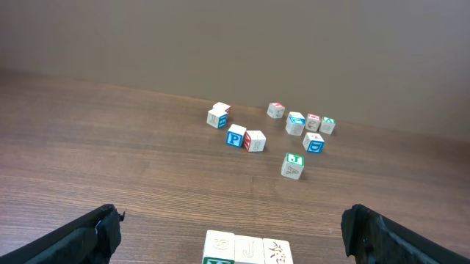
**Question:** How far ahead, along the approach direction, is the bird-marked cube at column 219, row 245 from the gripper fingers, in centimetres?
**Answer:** 9.4 cm from the fingertips.

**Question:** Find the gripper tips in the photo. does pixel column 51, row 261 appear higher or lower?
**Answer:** Pixel column 51, row 261 is lower in the photo.

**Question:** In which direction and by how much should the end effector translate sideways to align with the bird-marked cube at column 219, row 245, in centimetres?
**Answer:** Probably 1.6 cm to the left.

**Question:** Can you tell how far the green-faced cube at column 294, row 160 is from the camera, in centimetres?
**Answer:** 39.7 cm from the camera.

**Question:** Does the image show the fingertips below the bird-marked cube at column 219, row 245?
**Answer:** No.

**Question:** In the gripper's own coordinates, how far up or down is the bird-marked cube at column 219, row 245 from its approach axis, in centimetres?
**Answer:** 13.5 cm down relative to the gripper axis.

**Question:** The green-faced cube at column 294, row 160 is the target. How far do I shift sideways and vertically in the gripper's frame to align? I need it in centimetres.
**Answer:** You'd move 9.8 cm to the right and 14.5 cm down.

